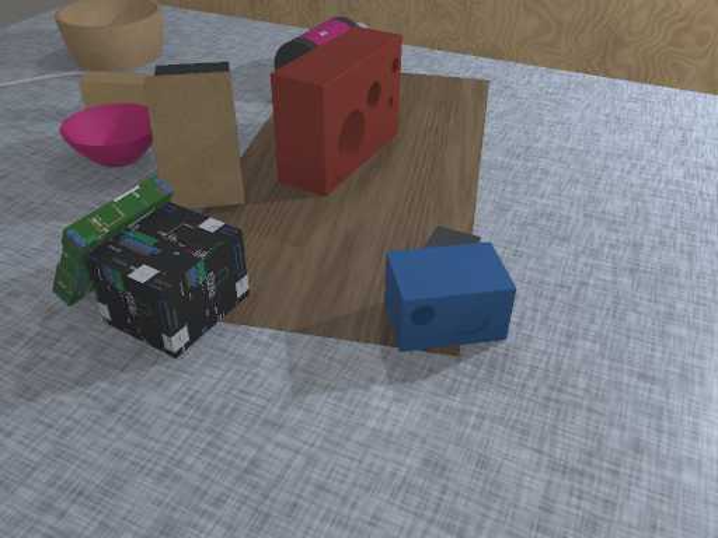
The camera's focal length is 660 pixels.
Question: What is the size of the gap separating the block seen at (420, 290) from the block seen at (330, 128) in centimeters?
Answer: 15.7cm

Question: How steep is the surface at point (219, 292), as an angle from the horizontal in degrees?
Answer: 90°

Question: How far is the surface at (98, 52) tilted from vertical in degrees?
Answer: 11°

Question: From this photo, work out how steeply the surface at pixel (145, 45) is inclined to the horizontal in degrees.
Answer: 79°

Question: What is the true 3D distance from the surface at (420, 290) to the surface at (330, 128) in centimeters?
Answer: 21.1cm

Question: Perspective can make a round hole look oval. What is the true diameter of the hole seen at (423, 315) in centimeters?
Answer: 1.7cm

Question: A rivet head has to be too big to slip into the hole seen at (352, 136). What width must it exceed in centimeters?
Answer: 5.1cm

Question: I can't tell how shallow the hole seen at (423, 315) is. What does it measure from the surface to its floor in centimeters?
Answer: 1.5cm

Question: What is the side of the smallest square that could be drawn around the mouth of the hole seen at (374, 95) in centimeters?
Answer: 2.7cm

